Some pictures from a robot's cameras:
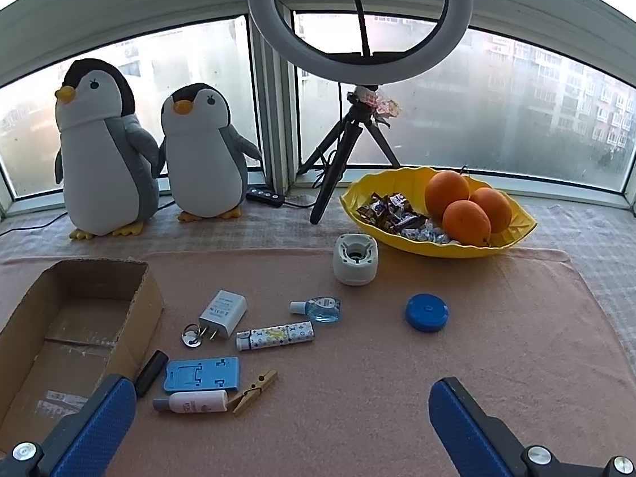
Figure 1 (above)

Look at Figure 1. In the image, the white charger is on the left.
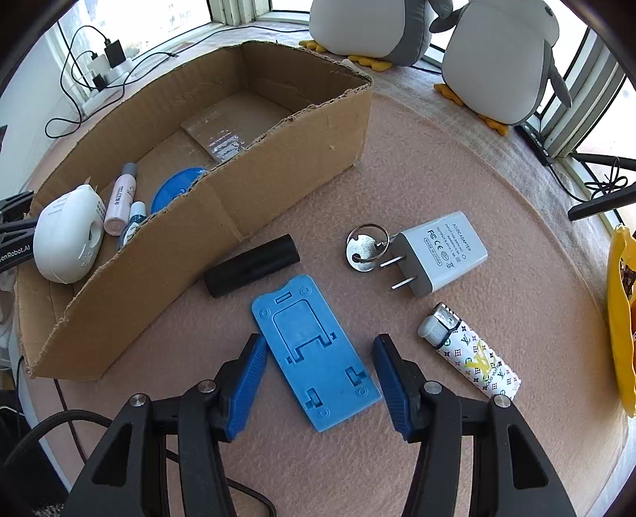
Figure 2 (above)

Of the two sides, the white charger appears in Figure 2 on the right.
